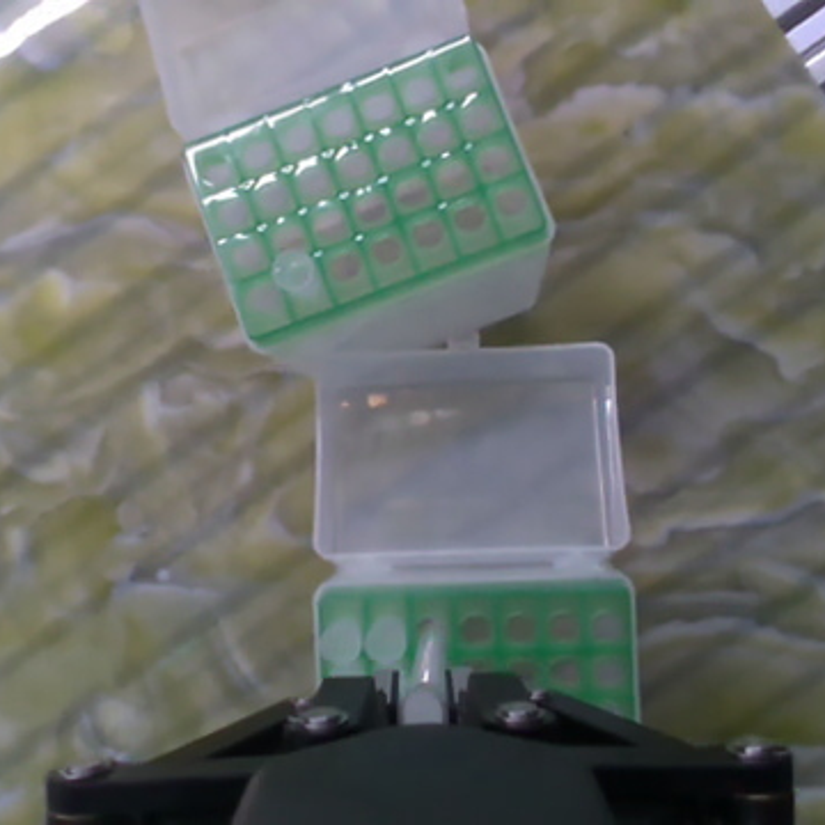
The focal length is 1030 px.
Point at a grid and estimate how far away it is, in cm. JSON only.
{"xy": [370, 193], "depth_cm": 39.5}
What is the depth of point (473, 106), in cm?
39.5
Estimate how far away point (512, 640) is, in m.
0.402
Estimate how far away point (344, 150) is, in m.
0.397
